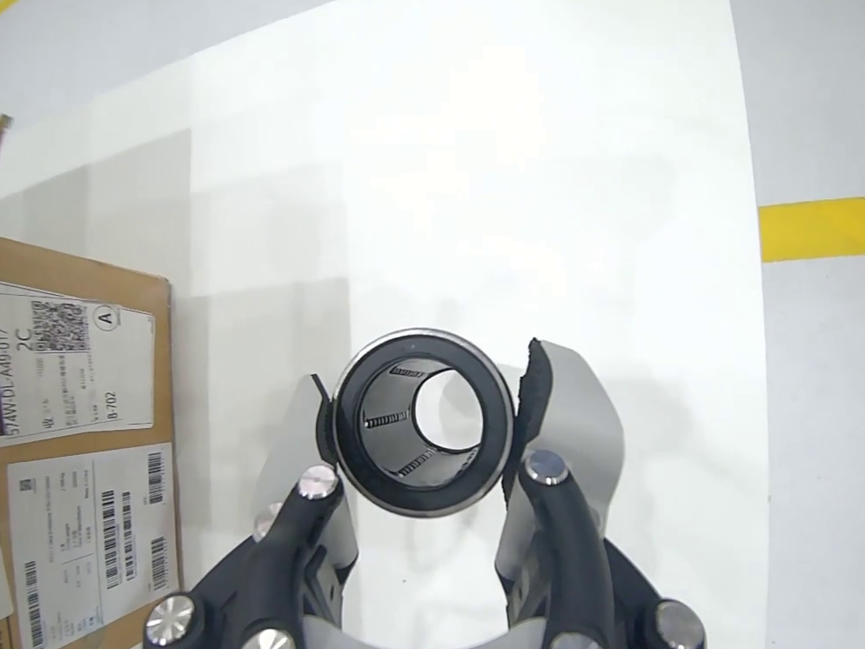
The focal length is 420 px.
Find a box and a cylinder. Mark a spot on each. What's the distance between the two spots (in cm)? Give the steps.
Box: at (39, 551), depth ≈ 19.1 cm
Cylinder: at (379, 456), depth ≈ 11.9 cm
Difference in the image plane ≈ 19.4 cm
Depth difference = 19.1 - 11.9 = 7.2 cm
Straight-line distance = √(difference in the image plane² + depth difference²) = √(19.4² + 7.2²) = 20.7 cm
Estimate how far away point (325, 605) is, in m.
0.08
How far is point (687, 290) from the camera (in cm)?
18.2
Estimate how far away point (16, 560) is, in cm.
18.2
